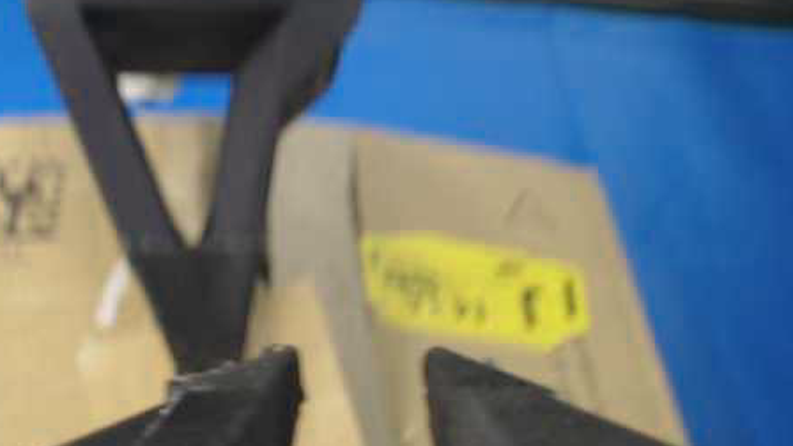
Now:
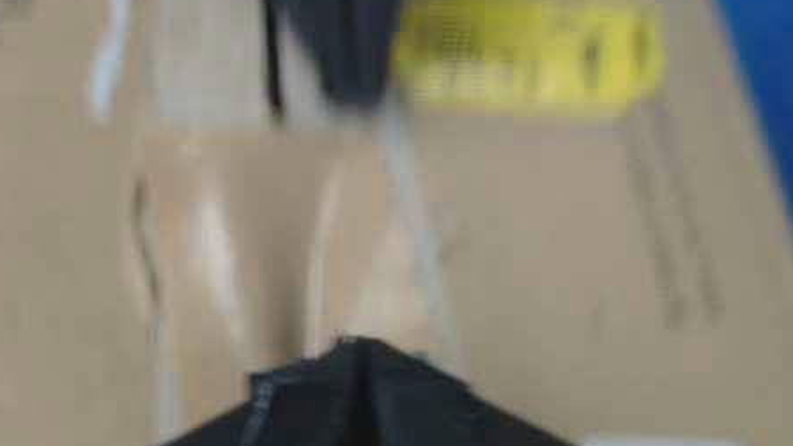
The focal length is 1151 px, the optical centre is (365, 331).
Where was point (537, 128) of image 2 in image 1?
[480, 358]
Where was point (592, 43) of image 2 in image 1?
[529, 289]
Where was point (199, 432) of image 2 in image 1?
on the gripper
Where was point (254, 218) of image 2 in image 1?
hidden
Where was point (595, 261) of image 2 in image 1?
out of view
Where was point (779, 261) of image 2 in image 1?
out of view
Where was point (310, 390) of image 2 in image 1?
on the gripper
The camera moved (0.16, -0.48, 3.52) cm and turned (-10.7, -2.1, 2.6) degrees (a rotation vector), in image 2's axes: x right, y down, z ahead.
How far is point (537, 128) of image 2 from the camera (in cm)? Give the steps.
Match in image 1: (480, 358)
Lens distortion: small
Corrected for the turn = (480, 358) rotated by (10.7, 2.1, -2.6) degrees = (521, 135)
Shift in x = 521 − 537 = -16 px
Pixels from centre = 521 − 365 = 156 px
Depth = (focal length × move right − pixels from centre × move ahead) ÷ shift = (1151 × 0.16 − 156 × 3.52) ÷ (-16) = (184.16 − 549.12) ÷ (-16) = -364.96 ÷ (-16) = 22.8 cm
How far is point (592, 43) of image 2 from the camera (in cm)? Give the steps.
Match in image 1: (529, 289)
Lens distortion: small
Corrected for the turn = (529, 289) rotated by (10.7, 2.1, -2.6) degrees = (570, 60)
Shift in x = 570 − 592 = -22 px
Pixels from centre = 570 − 365 = 205 px
Depth = (focal length × move right − pixels from centre × move ahead) ÷ shift = (1151 × 0.16 − 205 × 3.52) ÷ (-22) = (184.16 − 721.6) ÷ (-22) = -537.44 ÷ (-22) = 24.4 cm
